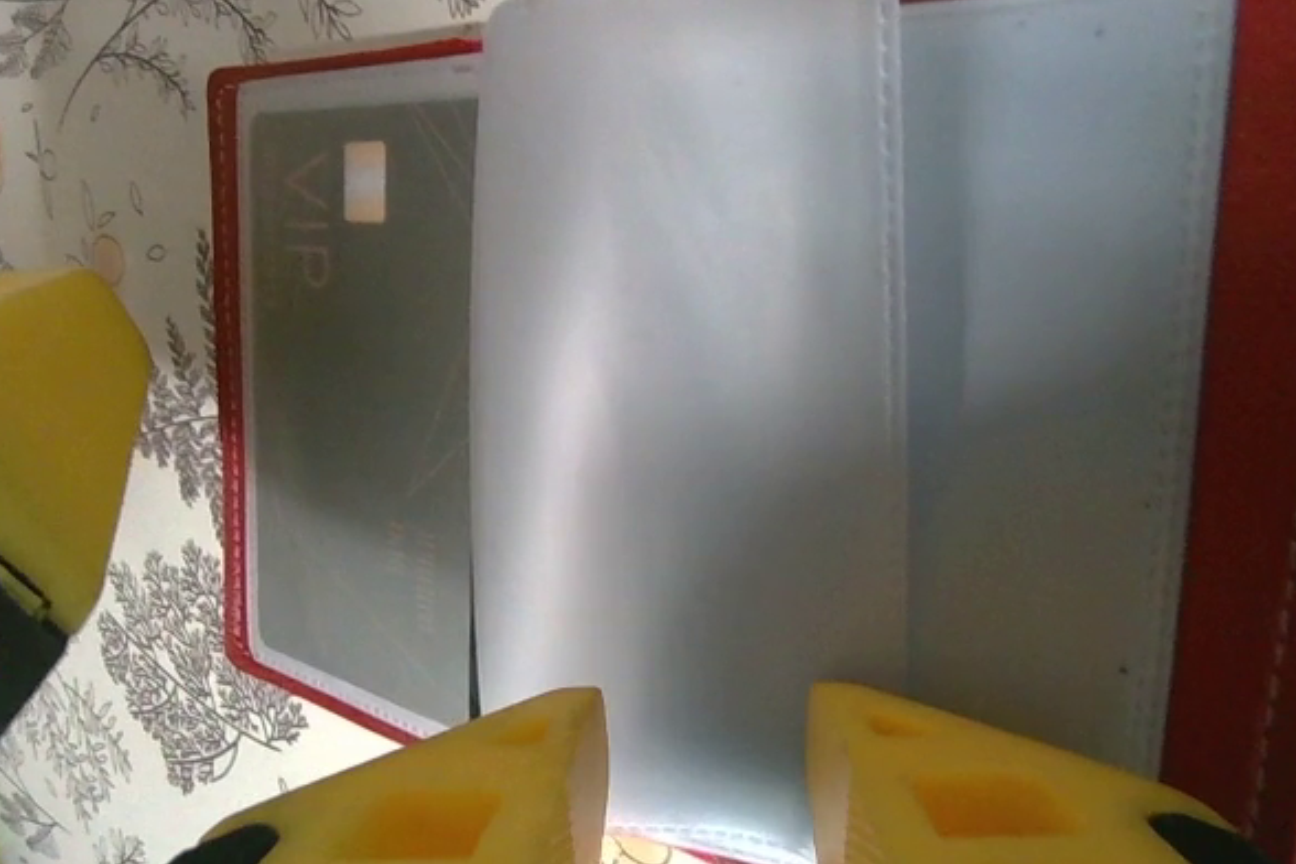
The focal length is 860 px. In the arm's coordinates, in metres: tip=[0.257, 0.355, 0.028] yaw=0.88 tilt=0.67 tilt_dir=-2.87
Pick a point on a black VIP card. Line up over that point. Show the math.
Black VIP card: pixel (360, 188)
Spot straight below the gripper: (723, 712)
Error right in the image ~ -0.066 m
Error up in the image ~ 0.066 m
Image right, in the arm's axes = (cos(yaw), sin(yaw)) = (cos(0.88), sin(0.88)) = (0.637, 0.771)
Image up, in the arm's axes = (-sin(yaw), cos(yaw)) = (-0.771, 0.637)
Move = error right * image right + error up * image up = -0.066 * (0.637, 0.771) + 0.066 * (-0.771, 0.637) = (-0.093, -0.009) m
Target = tip + move = (0.257, 0.355) + (-0.093, -0.009) = (0.164, 0.346) m
Length of the move = sqrt((-0.093)**2 + (-0.009)**2) = 0.093 m
Already lined up (within 0.02 m)? 0.093 >= 0.02, so no
